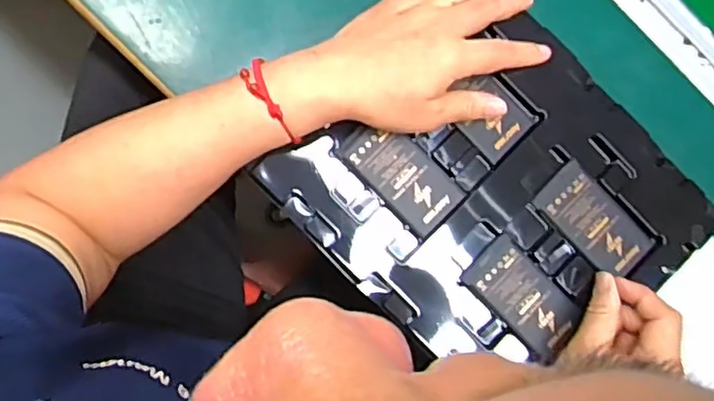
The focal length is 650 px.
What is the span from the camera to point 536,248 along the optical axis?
0.45 meters

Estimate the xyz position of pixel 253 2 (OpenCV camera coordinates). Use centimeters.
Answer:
(-7.8, -14.9, 48.6)

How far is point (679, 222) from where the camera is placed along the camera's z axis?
1.512 feet

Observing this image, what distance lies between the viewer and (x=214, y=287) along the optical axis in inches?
24.97

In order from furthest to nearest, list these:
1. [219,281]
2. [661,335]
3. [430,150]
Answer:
[219,281] > [430,150] > [661,335]

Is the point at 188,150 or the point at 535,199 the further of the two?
the point at 535,199

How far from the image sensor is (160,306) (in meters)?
0.59

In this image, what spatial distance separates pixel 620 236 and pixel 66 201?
371 mm

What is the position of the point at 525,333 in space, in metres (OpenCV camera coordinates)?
(0.117, 0.092, 0.447)

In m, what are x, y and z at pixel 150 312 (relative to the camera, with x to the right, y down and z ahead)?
(-0.186, 0.101, 0.583)

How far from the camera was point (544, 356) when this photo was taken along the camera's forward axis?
45.0 cm

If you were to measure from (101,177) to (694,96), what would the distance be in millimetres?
445

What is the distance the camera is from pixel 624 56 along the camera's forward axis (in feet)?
1.71

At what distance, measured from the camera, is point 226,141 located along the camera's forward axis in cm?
40.0

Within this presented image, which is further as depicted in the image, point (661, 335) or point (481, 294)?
point (481, 294)

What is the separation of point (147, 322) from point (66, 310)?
25.8cm

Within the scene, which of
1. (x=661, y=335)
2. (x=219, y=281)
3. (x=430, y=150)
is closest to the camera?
(x=661, y=335)

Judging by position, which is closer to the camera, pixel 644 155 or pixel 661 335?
pixel 661 335

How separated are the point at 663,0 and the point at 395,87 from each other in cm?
26.3

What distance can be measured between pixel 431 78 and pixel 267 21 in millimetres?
151

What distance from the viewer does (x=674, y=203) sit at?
0.46 metres

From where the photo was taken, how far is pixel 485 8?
1.377 ft

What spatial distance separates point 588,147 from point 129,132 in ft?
1.02
